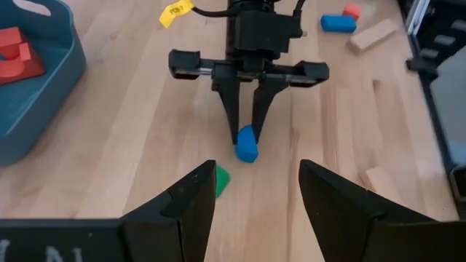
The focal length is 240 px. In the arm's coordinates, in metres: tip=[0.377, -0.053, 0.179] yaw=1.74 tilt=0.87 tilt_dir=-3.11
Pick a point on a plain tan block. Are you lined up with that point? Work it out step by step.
Plain tan block: at (376, 178)
Where the gripper would land, going straight down: (219, 228)
Error right in the picture: about 0.197 m
Error up in the picture: about 0.059 m
Picture right, in the arm's axes = (cos(yaw), sin(yaw)) = (cos(1.74), sin(1.74)) = (-0.168, 0.986)
Picture up, in the arm's axes = (-sin(yaw), cos(yaw)) = (-0.986, -0.168)
Move = error right * picture right + error up * picture up = 0.197 * (-0.168, 0.986) + 0.059 * (-0.986, -0.168) = (-0.091, 0.184) m
New position = tip + move = (0.377, -0.053) + (-0.091, 0.184) = (0.286, 0.131) m
Length of the move = sqrt((-0.091)^2 + 0.184^2) = 0.205 m
Lined up (within 0.02 m)? 0.205 >= 0.02, so no
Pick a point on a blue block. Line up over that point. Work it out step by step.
Blue block: at (336, 22)
Where the gripper would land, going straight down: (219, 228)
Error right in the picture: about 0.198 m
Error up in the picture: about 0.346 m
Picture right, in the arm's axes = (cos(yaw), sin(yaw)) = (cos(1.74), sin(1.74)) = (-0.168, 0.986)
Picture up, in the arm's axes = (-sin(yaw), cos(yaw)) = (-0.986, -0.168)
Move = error right * picture right + error up * picture up = 0.198 * (-0.168, 0.986) + 0.346 * (-0.986, -0.168) = (-0.374, 0.137) m
New position = tip + move = (0.377, -0.053) + (-0.374, 0.137) = (0.003, 0.084) m
Length of the move = sqrt((-0.374)^2 + 0.137^2) = 0.398 m
Already lined up (within 0.02 m)? 0.398 >= 0.02, so no
